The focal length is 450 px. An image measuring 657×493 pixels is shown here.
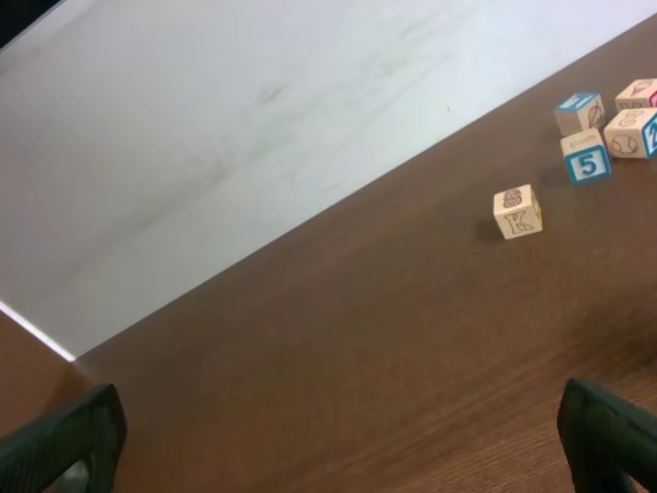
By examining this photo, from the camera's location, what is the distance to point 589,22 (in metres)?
0.535

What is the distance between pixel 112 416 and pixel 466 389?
0.240 m

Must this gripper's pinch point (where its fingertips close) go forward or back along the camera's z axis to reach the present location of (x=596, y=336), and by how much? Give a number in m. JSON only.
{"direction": "forward", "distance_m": 0.164}

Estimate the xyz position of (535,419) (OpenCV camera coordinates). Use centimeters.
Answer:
(11.6, 9.7, 24.2)

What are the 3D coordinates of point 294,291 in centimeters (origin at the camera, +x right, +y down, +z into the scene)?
(-3.8, 5.1, 50.9)

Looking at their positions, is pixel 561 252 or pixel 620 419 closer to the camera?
pixel 620 419

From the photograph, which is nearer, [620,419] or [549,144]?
[620,419]

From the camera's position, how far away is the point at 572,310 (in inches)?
11.13

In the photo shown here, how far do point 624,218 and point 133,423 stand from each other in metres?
0.508

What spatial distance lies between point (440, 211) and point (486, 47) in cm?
23.9

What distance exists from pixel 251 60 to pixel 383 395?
42.0 cm

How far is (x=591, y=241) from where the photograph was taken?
1.041ft

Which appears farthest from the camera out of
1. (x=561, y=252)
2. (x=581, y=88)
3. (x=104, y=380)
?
(x=104, y=380)

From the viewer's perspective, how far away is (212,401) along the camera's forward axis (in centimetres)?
43.3

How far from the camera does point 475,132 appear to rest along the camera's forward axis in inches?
22.08

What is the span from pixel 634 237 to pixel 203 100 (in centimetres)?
48.5

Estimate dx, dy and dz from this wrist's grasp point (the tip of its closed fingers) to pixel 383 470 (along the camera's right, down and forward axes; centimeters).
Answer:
(3.2, 10.4, 17.7)

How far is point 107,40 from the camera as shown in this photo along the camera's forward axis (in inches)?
20.68

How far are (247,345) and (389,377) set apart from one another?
0.199 metres

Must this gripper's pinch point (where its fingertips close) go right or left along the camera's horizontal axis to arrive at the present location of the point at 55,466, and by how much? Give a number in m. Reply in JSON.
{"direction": "left", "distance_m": 0.048}

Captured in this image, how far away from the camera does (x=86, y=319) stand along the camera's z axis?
0.712 m

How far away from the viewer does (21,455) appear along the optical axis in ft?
0.220

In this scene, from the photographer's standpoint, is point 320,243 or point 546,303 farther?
point 320,243

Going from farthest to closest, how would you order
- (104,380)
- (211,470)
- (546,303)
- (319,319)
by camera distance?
(104,380) → (319,319) → (211,470) → (546,303)

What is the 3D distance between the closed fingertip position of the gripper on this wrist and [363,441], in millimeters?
226

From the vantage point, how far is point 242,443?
36.4cm

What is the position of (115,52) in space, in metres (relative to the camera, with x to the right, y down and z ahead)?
(-0.251, -0.229, 0.532)
